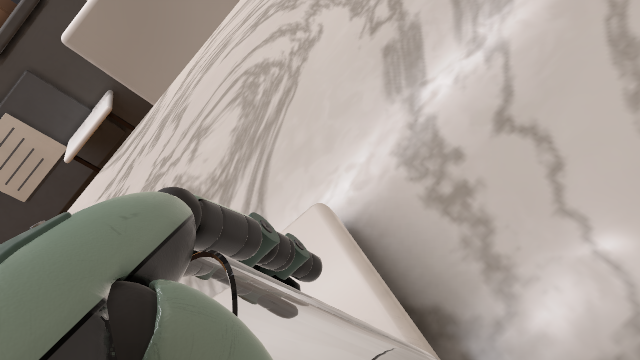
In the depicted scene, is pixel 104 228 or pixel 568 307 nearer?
pixel 104 228

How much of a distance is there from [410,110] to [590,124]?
0.126 meters

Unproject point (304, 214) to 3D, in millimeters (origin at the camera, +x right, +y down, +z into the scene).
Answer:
(-10, 22, 310)

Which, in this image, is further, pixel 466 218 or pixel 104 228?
pixel 466 218

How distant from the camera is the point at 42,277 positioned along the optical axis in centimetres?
6.6

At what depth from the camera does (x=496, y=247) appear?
9.26 inches

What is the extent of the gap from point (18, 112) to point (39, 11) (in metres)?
0.640

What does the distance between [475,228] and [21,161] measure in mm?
3491

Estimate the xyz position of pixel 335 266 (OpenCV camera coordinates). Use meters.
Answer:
(0.008, 0.046, 0.256)

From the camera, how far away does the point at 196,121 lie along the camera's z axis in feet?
2.123

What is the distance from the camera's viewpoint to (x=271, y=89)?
52.8 cm

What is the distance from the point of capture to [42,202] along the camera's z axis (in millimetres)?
3279

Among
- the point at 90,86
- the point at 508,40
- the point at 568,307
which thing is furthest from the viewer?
the point at 90,86

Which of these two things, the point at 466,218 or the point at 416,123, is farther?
the point at 416,123

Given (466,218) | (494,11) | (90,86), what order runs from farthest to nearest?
1. (90,86)
2. (494,11)
3. (466,218)

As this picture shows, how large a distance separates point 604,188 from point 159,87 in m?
1.300

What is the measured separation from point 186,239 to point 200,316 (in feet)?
0.092

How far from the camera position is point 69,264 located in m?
0.071

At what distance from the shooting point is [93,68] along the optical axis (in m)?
3.019

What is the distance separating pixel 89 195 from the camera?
2.753 ft

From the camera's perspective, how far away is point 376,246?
292mm

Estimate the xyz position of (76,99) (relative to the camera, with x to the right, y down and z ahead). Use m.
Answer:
(-1.569, -0.519, 3.071)

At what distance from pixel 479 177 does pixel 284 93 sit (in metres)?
0.280
